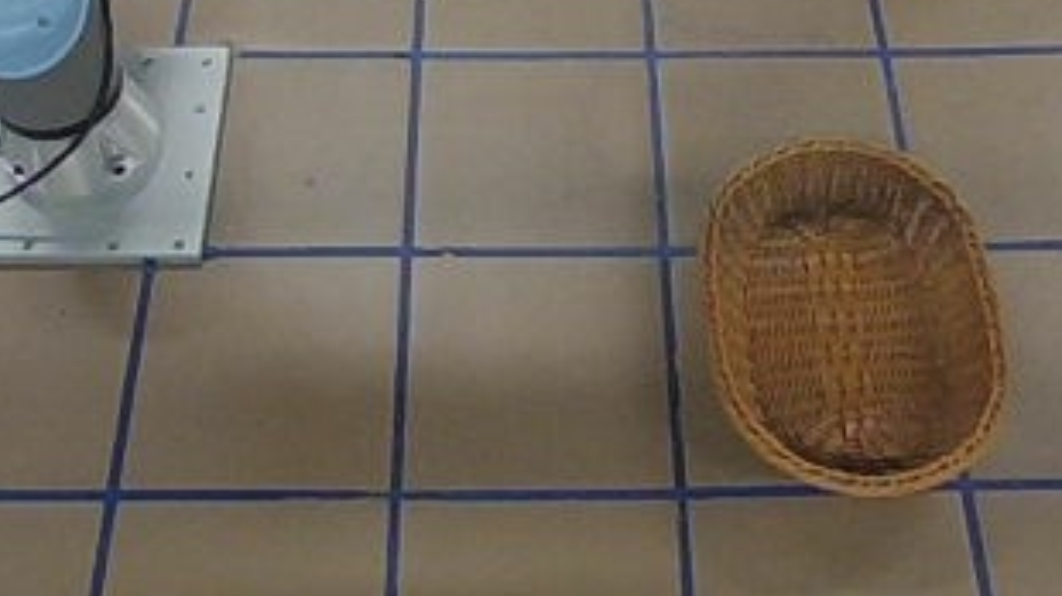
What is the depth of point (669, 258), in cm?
118.0
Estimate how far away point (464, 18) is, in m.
1.32
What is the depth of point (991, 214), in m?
1.20
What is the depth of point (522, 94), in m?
1.27
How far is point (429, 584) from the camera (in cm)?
102.7
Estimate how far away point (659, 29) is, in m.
1.31
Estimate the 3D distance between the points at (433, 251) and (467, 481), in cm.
23.3
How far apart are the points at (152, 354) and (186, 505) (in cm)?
15.2
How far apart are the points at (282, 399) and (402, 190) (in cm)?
24.2
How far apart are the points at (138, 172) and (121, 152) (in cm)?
3.1
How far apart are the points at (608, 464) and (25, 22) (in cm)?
60.3
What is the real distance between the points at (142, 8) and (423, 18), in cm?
30.1
